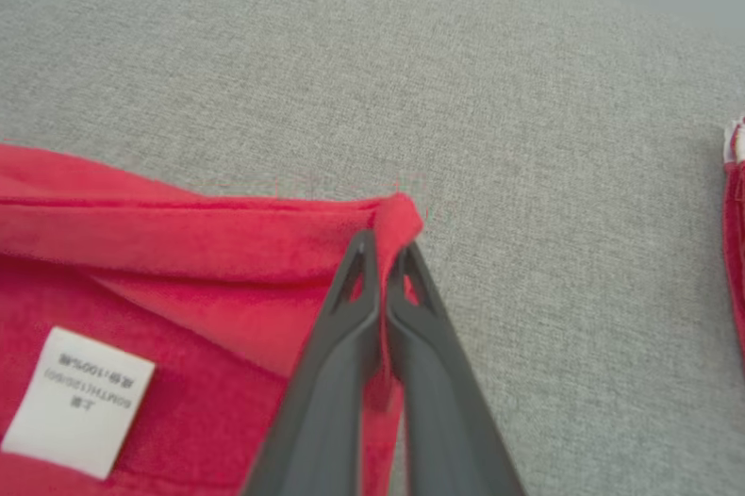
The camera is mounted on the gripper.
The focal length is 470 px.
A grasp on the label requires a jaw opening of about 2.6 centimeters.
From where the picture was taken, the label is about 11.2 centimeters away.
